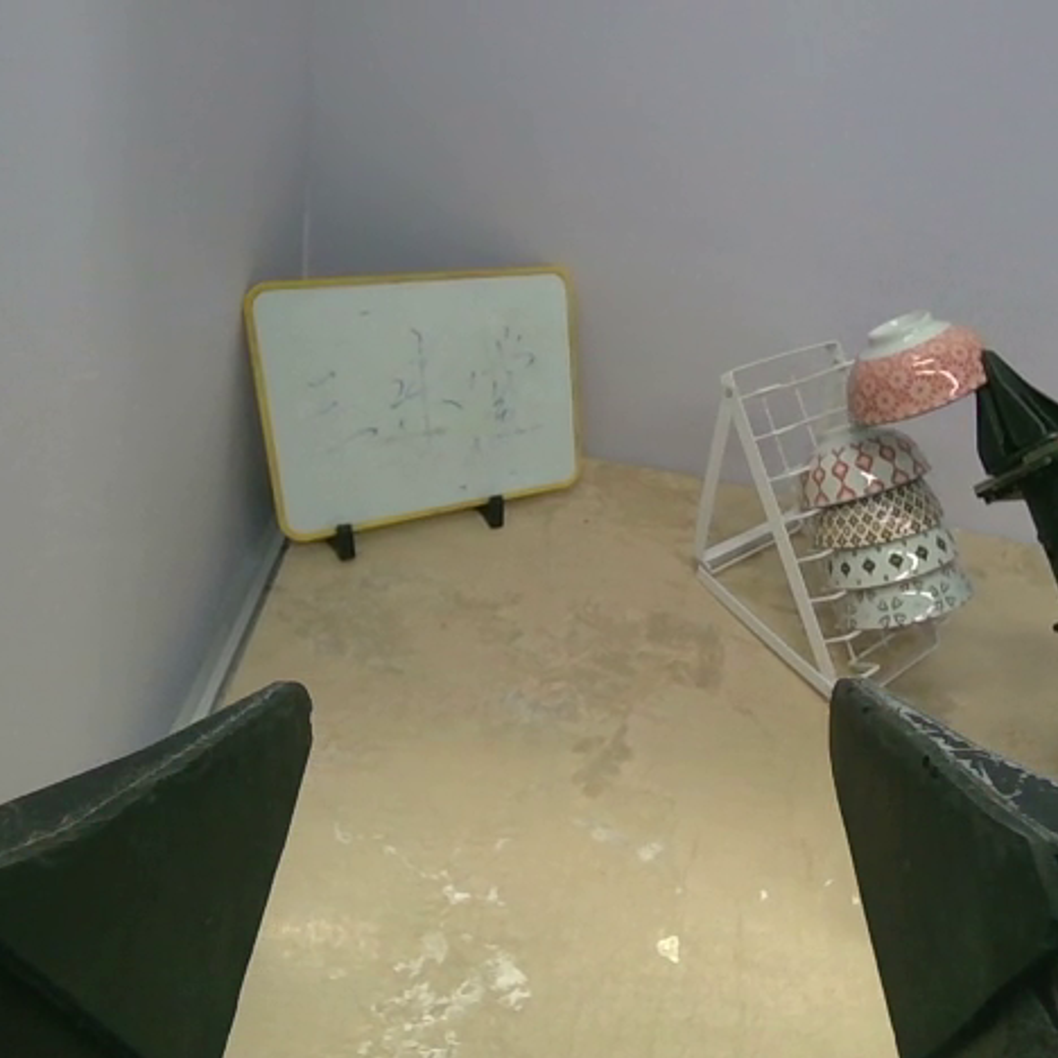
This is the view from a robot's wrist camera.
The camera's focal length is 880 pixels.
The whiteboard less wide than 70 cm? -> Yep
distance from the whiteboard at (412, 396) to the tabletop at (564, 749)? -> 33.3 cm
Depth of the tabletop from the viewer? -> 68.2 cm
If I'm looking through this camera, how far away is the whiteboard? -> 77.2 cm
